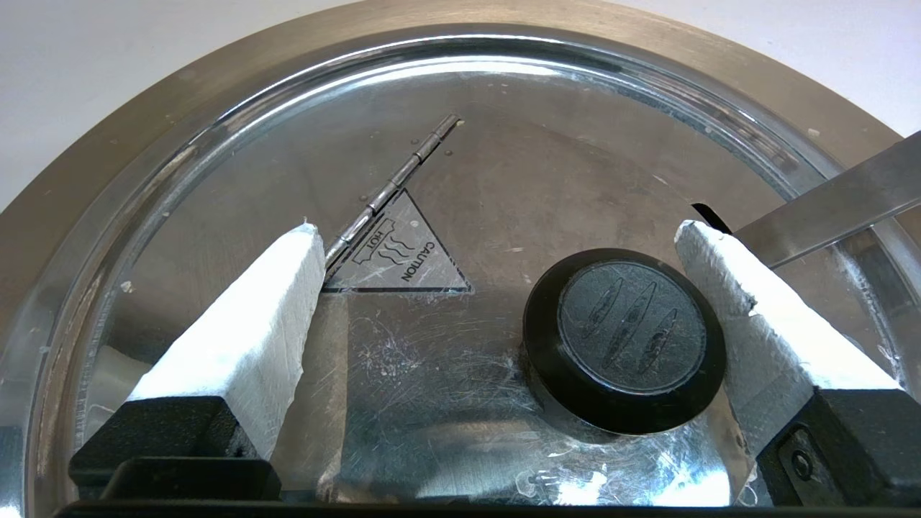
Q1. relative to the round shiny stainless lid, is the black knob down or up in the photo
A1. Down.

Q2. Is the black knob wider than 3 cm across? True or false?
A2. True.

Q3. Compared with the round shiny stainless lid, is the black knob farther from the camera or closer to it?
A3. Closer.

